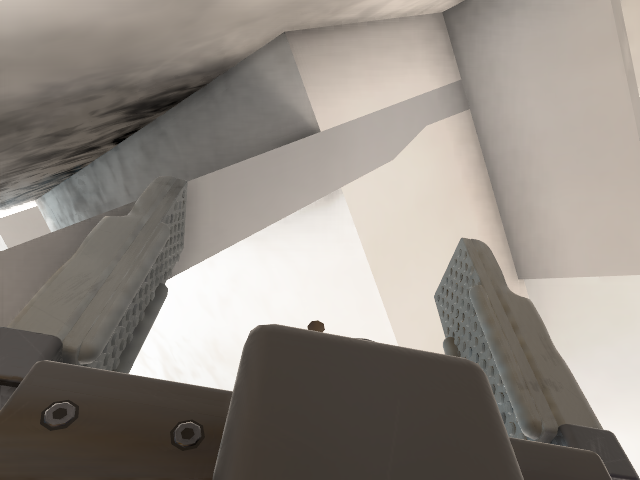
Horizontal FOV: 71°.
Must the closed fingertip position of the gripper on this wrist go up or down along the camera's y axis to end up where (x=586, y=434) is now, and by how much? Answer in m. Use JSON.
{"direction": "down", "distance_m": 0.039}

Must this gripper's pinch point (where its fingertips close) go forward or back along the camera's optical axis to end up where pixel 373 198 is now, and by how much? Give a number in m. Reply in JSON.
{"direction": "forward", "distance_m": 0.091}

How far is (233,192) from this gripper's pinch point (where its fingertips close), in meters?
0.049

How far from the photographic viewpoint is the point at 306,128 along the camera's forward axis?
9.08 inches

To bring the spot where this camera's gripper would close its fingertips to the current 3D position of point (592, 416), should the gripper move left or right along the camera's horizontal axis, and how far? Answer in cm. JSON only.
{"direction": "right", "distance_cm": 5.9}

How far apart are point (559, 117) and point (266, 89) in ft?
0.674

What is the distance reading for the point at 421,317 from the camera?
0.271 meters

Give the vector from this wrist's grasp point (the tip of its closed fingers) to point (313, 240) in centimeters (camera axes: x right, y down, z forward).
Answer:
(-0.4, 0.0, 10.4)

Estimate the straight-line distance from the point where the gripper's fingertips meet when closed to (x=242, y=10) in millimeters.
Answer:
89

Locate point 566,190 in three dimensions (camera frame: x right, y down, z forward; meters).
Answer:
(0.178, -0.036, 0.323)

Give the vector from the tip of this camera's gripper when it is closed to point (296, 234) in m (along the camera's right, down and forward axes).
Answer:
(-0.014, -0.004, 0.111)

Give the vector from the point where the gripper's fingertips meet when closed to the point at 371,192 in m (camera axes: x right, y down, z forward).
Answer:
(0.029, -0.027, 0.091)

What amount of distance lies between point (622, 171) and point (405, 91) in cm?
15.5

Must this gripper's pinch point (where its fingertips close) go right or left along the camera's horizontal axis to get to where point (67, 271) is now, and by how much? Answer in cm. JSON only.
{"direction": "left", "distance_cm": 5.6}

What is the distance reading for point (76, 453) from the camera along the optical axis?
0.192ft

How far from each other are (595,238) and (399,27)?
0.204 metres

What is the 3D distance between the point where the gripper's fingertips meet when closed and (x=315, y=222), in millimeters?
97

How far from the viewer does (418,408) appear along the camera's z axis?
0.162ft

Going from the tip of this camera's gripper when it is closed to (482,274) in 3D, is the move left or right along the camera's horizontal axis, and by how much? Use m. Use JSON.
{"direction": "right", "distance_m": 0.050}

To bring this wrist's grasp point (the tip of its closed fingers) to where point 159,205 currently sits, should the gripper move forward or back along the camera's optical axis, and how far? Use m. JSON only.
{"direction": "back", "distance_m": 0.028}
